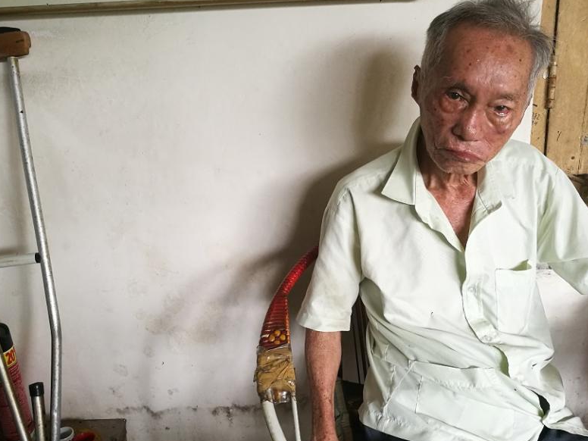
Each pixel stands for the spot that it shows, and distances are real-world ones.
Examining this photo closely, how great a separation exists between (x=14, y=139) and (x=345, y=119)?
0.90 m

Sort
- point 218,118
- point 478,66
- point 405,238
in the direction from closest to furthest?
point 478,66, point 405,238, point 218,118

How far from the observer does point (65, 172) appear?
1408 millimetres

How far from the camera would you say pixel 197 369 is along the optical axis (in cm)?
161

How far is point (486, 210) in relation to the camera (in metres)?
1.12

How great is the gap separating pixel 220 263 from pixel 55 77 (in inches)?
26.0

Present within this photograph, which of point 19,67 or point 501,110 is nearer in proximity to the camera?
point 501,110

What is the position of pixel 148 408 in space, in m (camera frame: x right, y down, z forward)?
(-0.49, 0.64, 1.67)

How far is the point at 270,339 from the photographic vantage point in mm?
1091

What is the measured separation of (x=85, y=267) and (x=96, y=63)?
0.59m

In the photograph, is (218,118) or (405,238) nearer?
(405,238)

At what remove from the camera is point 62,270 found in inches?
59.6

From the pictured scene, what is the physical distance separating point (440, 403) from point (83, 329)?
3.63ft

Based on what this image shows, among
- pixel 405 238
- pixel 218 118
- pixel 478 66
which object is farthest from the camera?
pixel 218 118

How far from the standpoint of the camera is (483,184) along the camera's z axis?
1.14 m

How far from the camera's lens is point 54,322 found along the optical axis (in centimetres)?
130

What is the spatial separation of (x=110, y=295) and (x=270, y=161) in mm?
657

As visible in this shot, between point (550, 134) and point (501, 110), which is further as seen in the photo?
point (550, 134)

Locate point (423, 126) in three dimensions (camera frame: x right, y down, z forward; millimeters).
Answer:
(277, -198, 1059)

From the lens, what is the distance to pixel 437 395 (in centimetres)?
111

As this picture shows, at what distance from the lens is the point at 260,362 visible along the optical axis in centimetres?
105

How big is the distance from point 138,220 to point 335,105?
2.12 ft

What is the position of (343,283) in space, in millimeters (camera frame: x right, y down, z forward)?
(117, 147, 1158)
